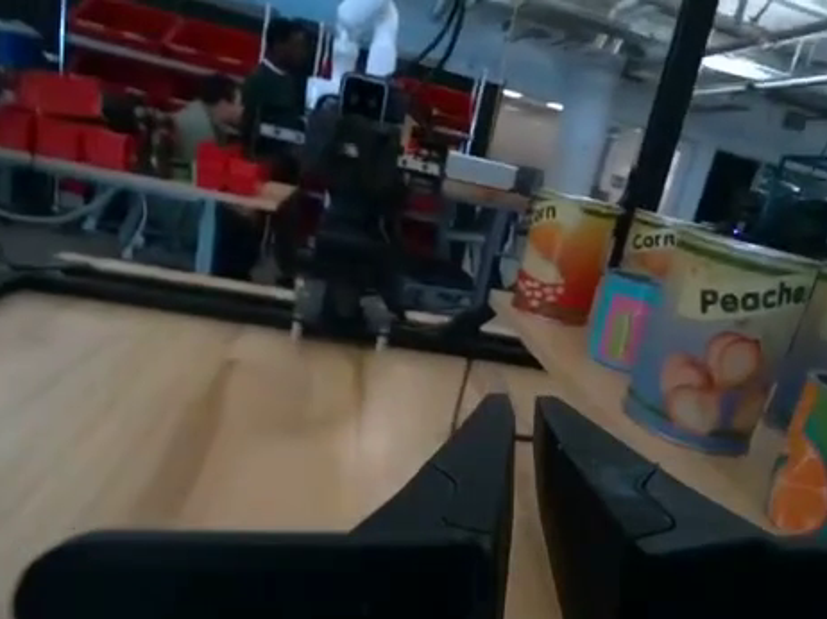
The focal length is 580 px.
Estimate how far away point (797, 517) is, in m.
0.222
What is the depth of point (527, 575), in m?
0.399
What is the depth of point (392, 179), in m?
0.564
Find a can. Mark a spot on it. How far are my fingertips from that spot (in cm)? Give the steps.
Where the fingertips would meet: at (534, 429), depth ≈ 11.0 cm
Can: at (736, 287), depth ≈ 26.1 cm
Ahead = object depth − fingertip depth = 26.1 − 11.0 = 15.1 cm
Right of the fingertips ≈ 10.5 cm
Down from the fingertips ≈ -3.8 cm
Distance = √(ahead² + right² + down²) = √(15.1² + 10.5² + (-3.8)²) = 18.8 cm
